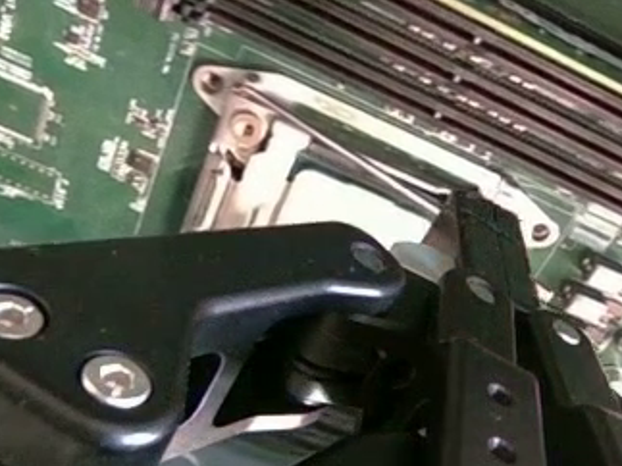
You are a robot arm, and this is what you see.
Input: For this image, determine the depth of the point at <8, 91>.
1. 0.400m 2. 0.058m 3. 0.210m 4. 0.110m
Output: 3. 0.210m
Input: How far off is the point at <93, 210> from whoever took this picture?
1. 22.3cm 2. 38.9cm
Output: 1. 22.3cm
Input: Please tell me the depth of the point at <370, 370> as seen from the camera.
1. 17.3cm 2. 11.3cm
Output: 2. 11.3cm
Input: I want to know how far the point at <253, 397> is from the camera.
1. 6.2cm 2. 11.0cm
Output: 2. 11.0cm
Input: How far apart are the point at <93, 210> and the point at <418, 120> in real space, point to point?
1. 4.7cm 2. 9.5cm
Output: 2. 9.5cm
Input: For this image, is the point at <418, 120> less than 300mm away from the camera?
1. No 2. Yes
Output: 2. Yes
